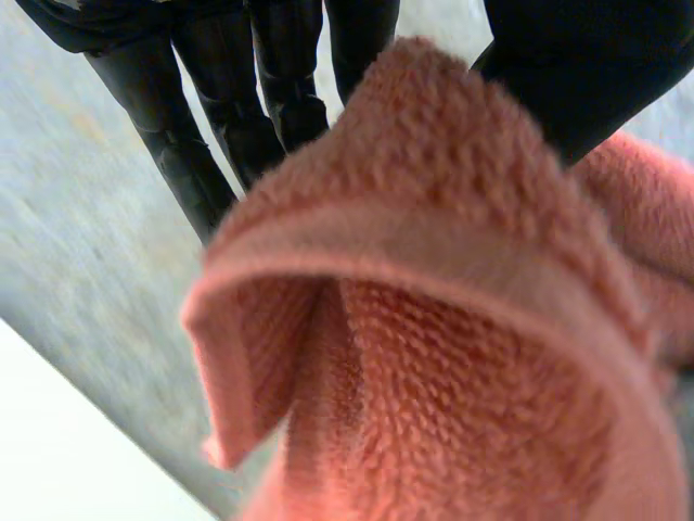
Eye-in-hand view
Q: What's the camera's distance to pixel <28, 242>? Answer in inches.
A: About 19.2 inches.
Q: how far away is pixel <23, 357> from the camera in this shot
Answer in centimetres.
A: About 47.8 centimetres.
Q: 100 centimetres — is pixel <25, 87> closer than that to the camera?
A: Yes.
